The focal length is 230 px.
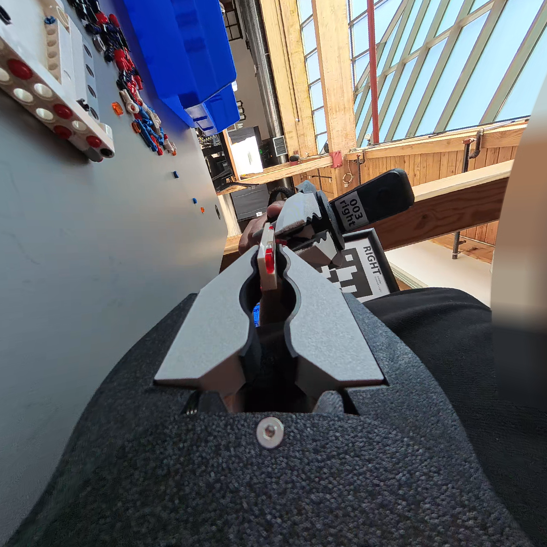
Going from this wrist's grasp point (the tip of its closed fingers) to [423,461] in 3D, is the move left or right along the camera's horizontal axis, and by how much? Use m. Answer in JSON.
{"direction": "right", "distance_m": 0.030}

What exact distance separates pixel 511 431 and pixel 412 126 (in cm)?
595.0

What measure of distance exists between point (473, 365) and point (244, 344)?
0.234m

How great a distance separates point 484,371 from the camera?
19.7cm

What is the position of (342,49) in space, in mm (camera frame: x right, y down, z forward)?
(1313, -4288, 4398)

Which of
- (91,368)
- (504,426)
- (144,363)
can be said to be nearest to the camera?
(144,363)

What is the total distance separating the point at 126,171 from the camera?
0.161 metres

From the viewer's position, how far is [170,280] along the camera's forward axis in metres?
0.183

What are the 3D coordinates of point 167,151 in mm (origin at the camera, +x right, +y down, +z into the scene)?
(-124, -142, 268)

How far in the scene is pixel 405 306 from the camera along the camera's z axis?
297mm

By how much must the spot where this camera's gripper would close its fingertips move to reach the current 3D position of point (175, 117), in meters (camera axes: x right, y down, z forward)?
(-0.152, -0.226, 0.201)

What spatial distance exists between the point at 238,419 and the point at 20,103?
0.142 meters

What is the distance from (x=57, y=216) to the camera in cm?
9.5

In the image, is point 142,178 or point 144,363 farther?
point 142,178

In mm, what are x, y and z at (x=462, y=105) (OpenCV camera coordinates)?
(3005, -2679, 3654)

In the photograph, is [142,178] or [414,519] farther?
[142,178]

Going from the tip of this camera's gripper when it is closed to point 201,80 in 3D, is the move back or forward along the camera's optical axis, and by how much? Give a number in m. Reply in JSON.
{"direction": "forward", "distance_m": 0.129}

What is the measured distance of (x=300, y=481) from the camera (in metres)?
0.043

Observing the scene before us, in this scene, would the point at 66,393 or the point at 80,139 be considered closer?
the point at 66,393

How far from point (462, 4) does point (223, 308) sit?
6.357 metres

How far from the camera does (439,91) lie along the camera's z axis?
4068 mm

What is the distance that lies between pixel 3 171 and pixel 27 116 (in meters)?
0.034

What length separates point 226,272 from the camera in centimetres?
10.8

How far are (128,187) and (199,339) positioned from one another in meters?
0.138

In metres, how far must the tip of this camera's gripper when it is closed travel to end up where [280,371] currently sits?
0.122

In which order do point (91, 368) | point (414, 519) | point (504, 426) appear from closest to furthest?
point (414, 519) < point (91, 368) < point (504, 426)

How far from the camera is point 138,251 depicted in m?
0.148
